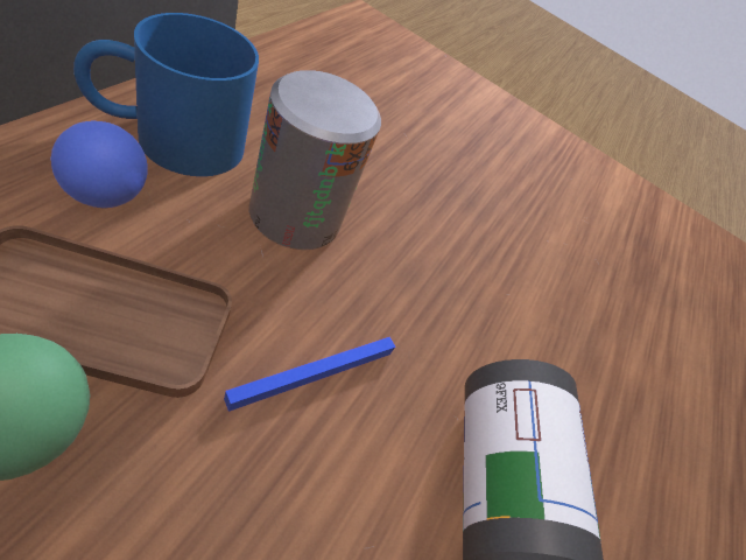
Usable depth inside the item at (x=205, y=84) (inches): 3.3 inches
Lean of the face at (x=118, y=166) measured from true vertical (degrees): 37 deg
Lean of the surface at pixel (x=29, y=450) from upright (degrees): 20 deg
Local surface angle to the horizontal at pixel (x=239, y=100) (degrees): 90 deg
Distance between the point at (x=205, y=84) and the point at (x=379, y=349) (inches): 8.4 inches
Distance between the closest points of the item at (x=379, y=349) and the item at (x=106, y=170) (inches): 5.9 inches
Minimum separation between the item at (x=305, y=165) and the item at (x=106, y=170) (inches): 2.8 inches
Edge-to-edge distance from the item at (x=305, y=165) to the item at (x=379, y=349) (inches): 3.6 inches
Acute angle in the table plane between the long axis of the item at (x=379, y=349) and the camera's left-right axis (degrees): 29 deg
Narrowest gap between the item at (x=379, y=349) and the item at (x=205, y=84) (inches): 7.3 inches
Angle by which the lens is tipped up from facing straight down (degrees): 43 deg
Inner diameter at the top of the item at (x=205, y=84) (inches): 3.1 inches
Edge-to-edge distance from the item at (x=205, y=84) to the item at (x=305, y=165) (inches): 1.3 inches
